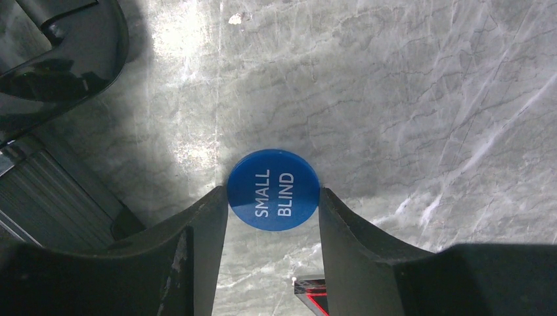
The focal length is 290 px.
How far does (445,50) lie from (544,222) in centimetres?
12.0

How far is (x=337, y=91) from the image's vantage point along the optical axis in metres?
0.13

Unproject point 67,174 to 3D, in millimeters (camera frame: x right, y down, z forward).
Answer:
(-95, 8, 123)

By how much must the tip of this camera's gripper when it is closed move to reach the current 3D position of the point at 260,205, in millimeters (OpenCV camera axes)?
(-7, 7, 1)

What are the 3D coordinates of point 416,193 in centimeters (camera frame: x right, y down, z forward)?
(7.1, 1.9, 15.1)

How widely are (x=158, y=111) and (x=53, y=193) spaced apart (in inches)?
2.11

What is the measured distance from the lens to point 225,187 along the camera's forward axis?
0.15 metres

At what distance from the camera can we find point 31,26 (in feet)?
0.39

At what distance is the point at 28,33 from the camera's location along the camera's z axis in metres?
0.12

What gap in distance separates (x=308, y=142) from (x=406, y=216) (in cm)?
7.2

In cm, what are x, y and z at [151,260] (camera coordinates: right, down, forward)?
(-2.8, 2.2, 6.0)

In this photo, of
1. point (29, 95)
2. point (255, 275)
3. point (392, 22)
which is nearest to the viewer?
point (29, 95)

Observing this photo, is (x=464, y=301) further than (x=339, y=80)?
No

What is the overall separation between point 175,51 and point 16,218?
8.5 cm

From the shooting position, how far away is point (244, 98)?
13.0 cm

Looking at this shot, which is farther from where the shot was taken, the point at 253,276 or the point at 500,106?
the point at 253,276

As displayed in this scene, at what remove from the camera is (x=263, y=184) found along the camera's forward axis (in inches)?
5.72

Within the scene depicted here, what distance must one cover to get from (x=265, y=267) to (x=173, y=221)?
0.10 m

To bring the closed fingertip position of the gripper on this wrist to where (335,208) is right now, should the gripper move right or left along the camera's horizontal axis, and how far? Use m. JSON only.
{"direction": "right", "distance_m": 0.026}

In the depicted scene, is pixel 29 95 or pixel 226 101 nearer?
pixel 29 95

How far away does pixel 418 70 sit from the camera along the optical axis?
0.405 ft

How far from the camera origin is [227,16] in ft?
0.38

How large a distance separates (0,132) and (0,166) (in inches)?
0.43

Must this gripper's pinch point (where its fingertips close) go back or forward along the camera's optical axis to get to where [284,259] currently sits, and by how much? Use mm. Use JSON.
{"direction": "forward", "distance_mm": 25}

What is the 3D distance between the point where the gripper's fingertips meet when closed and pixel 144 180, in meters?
0.07

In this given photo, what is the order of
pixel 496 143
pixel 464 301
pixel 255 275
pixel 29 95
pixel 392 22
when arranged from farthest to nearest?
pixel 255 275 > pixel 496 143 > pixel 392 22 > pixel 29 95 > pixel 464 301

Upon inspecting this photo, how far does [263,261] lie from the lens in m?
0.17
